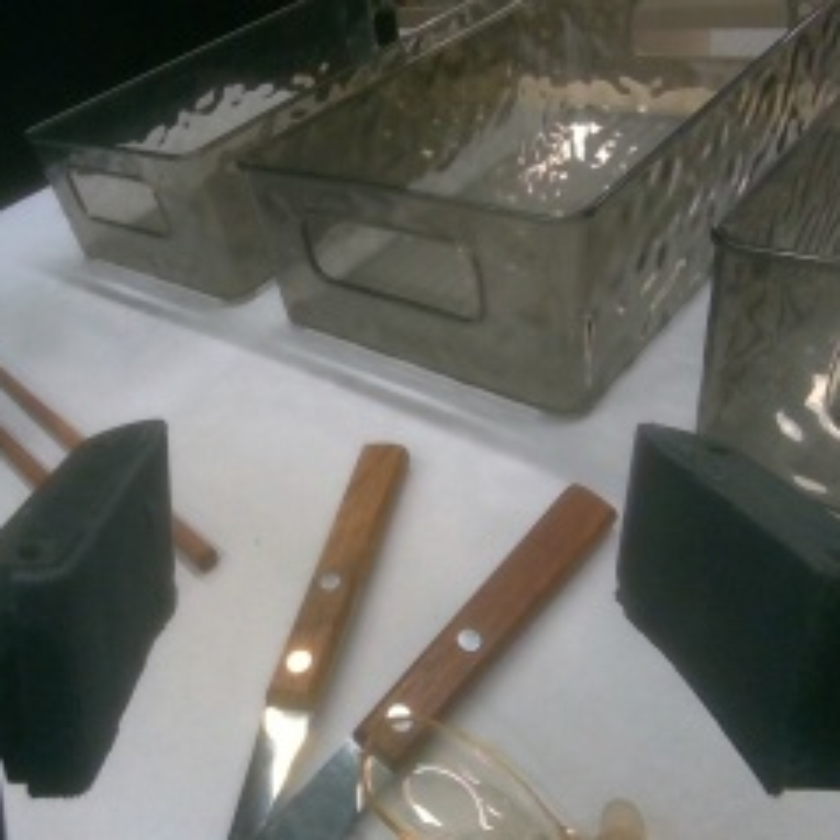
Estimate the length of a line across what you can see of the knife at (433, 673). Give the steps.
Actual span ≈ 1.3 cm
Edges: (418, 659), (459, 696)
Span in pixels = √((459 − 418)² + (696 − 659)²) = 55 px
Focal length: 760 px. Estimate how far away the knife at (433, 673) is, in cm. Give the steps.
Depth = focal length × actual span ÷ span in pixels = 760 × 1.3 ÷ 55 = 18.0 cm
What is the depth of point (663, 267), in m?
0.27
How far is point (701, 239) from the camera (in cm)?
28.0
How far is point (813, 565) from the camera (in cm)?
6.5
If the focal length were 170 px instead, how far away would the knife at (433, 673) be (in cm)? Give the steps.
Depth = focal length × actual span ÷ span in pixels = 170 × 1.3 ÷ 55 = 4.0 cm
